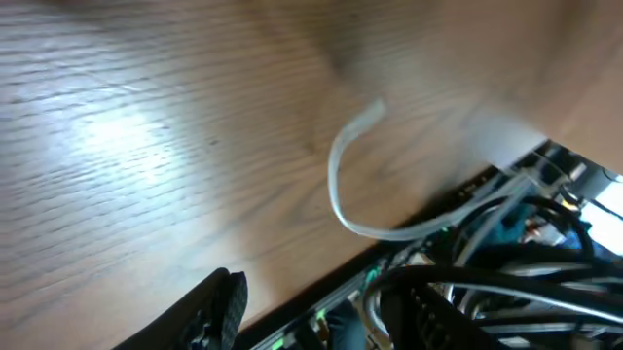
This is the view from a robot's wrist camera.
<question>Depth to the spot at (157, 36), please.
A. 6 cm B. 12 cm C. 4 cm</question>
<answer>B</answer>
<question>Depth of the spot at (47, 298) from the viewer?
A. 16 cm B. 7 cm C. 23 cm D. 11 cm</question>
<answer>A</answer>
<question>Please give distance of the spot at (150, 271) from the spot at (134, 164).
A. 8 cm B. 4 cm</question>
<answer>A</answer>
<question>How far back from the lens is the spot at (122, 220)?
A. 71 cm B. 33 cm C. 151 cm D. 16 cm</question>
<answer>D</answer>
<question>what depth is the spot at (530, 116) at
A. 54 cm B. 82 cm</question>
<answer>A</answer>
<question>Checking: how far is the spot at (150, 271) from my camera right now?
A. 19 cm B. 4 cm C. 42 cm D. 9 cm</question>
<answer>A</answer>
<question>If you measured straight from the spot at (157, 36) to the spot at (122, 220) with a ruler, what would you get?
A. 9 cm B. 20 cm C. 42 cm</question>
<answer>A</answer>
